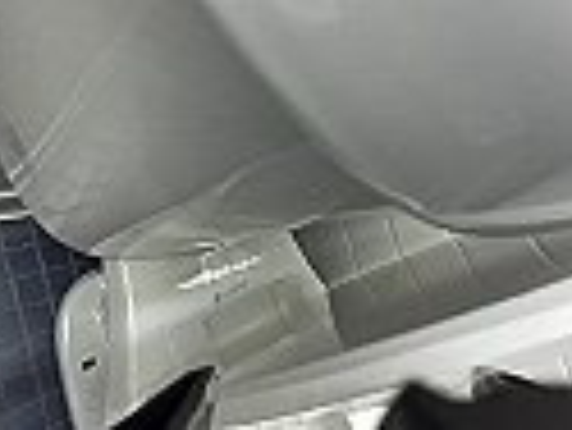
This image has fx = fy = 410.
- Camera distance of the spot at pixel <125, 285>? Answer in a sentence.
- I'd say 39.6 centimetres.
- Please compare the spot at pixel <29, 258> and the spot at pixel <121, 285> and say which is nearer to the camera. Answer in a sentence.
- The spot at pixel <121, 285> is closer.
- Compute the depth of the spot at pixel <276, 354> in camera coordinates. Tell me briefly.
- Somewhere near 46.9 centimetres.
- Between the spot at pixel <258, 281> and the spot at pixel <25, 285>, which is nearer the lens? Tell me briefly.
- The spot at pixel <258, 281>, by the look of it.
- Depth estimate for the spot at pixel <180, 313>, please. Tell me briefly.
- Somewhere near 41.7 centimetres.
